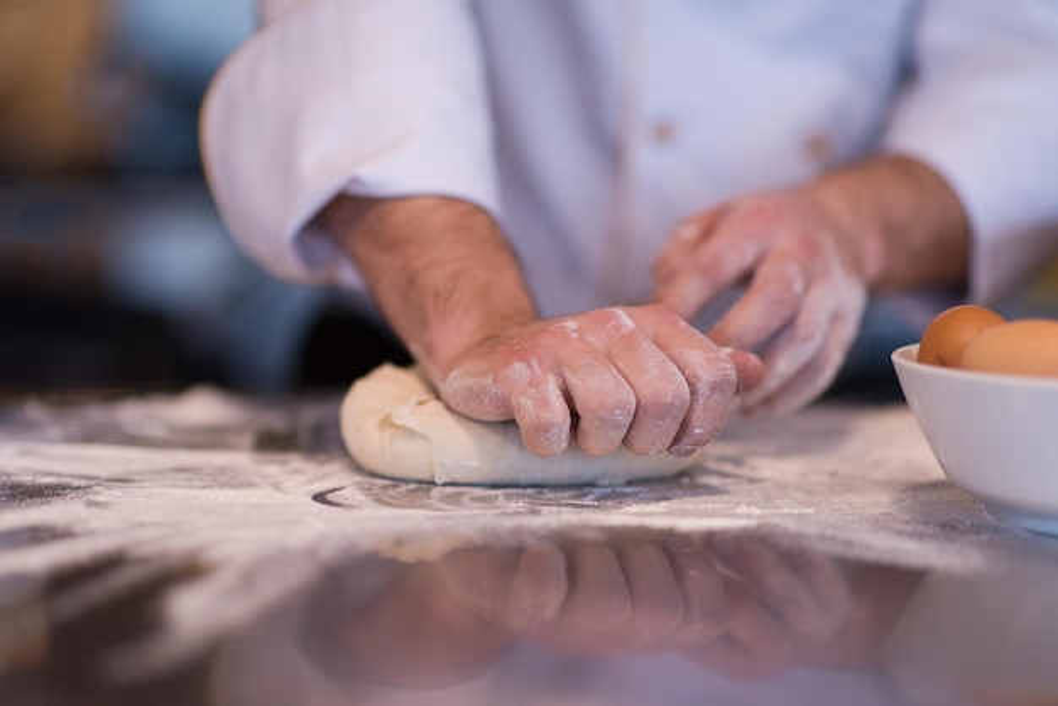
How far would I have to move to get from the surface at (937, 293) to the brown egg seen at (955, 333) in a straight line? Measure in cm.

36.9 cm

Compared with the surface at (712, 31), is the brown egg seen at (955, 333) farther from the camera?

no

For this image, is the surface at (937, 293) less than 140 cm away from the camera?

yes

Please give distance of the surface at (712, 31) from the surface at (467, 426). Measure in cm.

37.2 cm

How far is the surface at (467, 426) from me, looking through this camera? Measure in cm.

81.2 cm

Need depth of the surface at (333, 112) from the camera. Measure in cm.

95.0 cm

